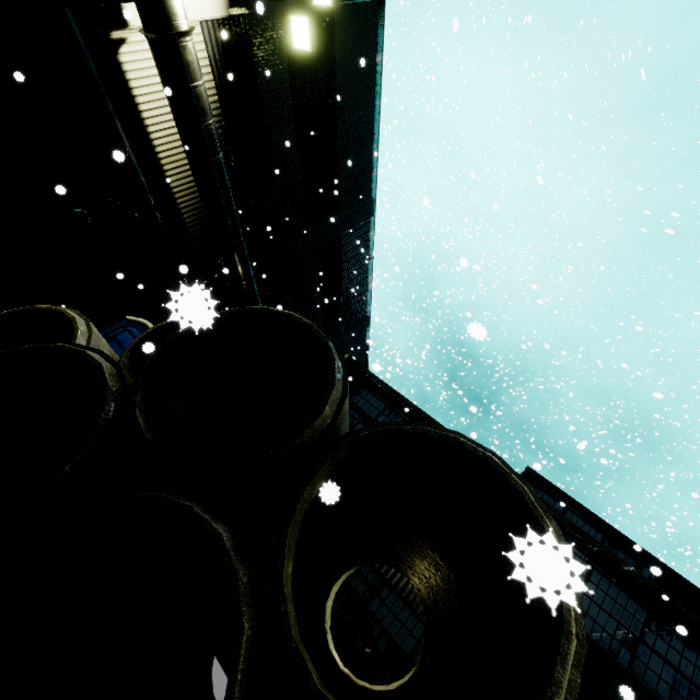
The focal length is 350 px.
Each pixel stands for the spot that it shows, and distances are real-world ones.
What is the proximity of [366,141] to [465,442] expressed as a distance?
16.0m

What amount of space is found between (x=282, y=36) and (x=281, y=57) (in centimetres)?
49

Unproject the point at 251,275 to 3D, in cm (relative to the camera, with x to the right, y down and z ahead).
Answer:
(-361, -274, 1278)

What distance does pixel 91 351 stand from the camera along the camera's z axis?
3.61 m

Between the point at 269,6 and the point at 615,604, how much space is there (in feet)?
57.9

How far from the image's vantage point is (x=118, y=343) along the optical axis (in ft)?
26.8

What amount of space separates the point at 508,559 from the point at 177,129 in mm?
11428

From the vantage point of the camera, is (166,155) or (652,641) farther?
(166,155)

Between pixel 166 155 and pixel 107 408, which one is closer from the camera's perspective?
pixel 107 408

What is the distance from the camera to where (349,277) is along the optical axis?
1980 centimetres

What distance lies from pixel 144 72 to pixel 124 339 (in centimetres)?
675

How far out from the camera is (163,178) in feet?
34.0

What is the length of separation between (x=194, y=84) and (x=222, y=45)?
2.41m

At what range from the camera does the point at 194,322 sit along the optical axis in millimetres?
1155

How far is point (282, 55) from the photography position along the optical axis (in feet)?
35.9

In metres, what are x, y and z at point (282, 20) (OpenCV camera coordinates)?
(-2.00, -9.81, 10.41)

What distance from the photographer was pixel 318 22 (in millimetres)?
11320

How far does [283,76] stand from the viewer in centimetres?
1130

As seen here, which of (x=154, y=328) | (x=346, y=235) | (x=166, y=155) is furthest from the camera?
(x=346, y=235)

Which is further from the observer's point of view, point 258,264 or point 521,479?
point 258,264

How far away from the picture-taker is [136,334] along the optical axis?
27.6 feet

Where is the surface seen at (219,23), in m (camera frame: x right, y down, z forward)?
(-3.50, -8.73, 9.36)

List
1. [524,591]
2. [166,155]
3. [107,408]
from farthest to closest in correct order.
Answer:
[166,155]
[107,408]
[524,591]
